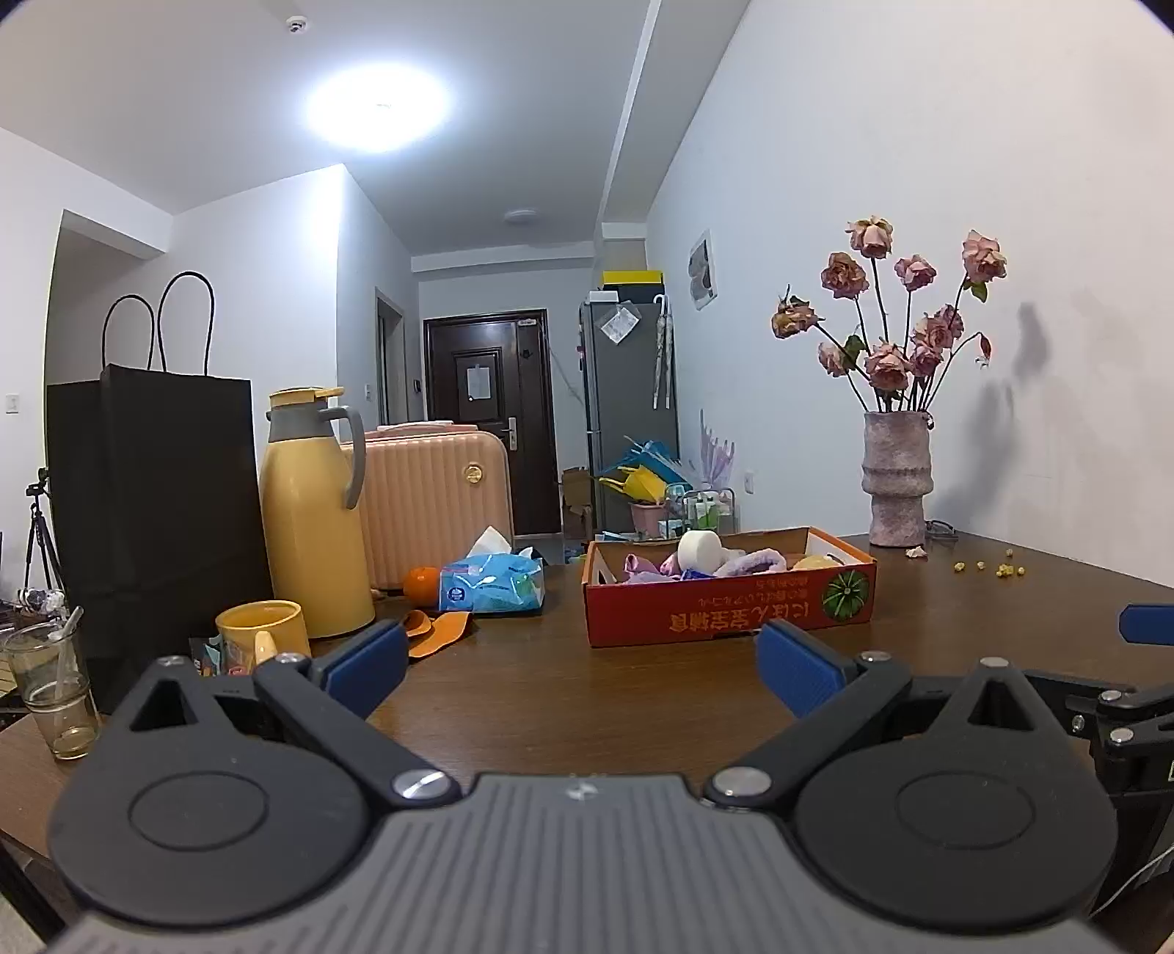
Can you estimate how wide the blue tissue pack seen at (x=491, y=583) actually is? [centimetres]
7.9 centimetres
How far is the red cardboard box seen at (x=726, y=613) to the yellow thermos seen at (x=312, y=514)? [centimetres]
49.2 centimetres
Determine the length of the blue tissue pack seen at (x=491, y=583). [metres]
0.134 metres
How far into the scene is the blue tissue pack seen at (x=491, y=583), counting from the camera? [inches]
27.2 inches
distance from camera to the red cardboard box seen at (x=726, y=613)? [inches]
22.0 inches
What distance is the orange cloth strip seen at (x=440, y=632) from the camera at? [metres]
0.625 metres
